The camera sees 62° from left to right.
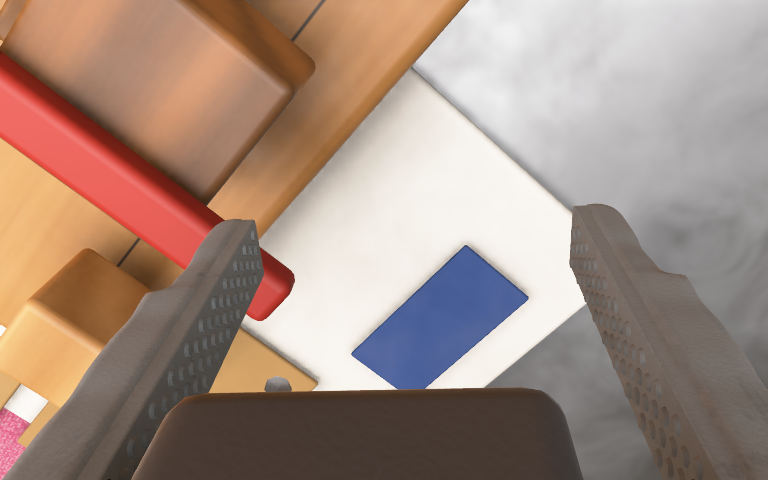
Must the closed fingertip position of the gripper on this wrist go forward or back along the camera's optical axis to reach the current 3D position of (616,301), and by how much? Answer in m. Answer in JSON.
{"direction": "back", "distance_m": 0.045}

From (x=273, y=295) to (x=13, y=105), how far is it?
98 millimetres

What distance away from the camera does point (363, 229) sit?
35.5cm

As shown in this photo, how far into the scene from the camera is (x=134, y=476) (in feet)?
0.15

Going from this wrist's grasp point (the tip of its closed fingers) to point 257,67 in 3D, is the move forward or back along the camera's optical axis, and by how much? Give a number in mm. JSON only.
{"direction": "forward", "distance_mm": 30}

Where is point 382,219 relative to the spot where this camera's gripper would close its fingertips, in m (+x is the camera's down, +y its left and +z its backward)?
(-0.012, 0.008, -0.183)

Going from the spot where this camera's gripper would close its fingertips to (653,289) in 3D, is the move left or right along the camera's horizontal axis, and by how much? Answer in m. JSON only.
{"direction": "right", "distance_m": 0.043}

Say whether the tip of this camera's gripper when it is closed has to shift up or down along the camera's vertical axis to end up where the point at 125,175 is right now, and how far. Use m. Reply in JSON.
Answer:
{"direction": "up", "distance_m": 0.020}

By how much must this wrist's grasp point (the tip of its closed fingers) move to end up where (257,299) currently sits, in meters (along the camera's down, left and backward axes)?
(0.020, 0.050, -0.049)

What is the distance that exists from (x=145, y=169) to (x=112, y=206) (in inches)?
0.62

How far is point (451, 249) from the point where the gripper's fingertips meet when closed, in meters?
0.19

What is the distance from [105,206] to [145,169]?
1.7 cm

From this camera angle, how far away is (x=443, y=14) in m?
0.26

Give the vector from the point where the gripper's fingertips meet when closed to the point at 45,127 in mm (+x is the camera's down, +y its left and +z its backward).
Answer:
(-35, 110, -27)

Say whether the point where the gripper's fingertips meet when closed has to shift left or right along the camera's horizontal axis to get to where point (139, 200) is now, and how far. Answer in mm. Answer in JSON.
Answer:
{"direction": "left", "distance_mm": 85}

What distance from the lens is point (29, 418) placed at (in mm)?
430

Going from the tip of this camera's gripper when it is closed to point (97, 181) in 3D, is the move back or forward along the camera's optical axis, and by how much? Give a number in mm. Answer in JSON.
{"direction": "forward", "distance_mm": 34}

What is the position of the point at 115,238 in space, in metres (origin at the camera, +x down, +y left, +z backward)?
(-0.001, 0.131, -0.312)

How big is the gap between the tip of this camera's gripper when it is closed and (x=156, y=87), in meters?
0.10

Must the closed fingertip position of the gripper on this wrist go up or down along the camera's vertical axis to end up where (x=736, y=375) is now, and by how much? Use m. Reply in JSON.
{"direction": "down", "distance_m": 0.020}
